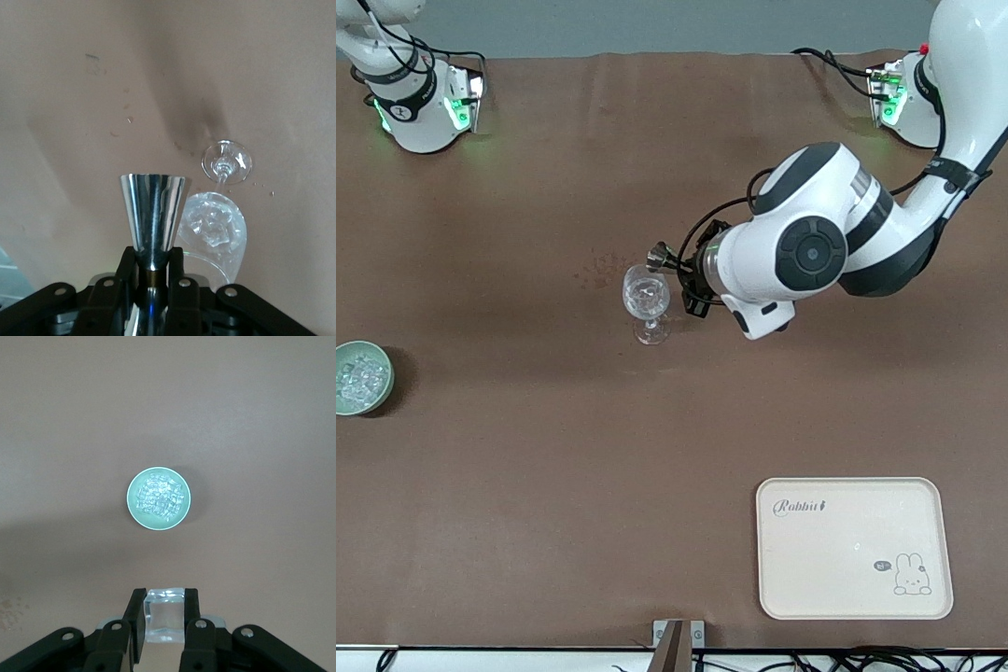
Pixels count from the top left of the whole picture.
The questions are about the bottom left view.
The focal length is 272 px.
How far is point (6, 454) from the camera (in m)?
0.603
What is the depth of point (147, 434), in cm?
60.0
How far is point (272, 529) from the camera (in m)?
0.637
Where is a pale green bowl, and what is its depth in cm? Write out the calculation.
Pixel: (159, 498)
Opposite edges: (126, 498), (191, 498)
Apparent span = 191 − 126 = 65 px
Actual span ≈ 13.9 cm
Depth = focal length × actual span / apparent span = 272 × 13.9 / 65 = 58.2 cm
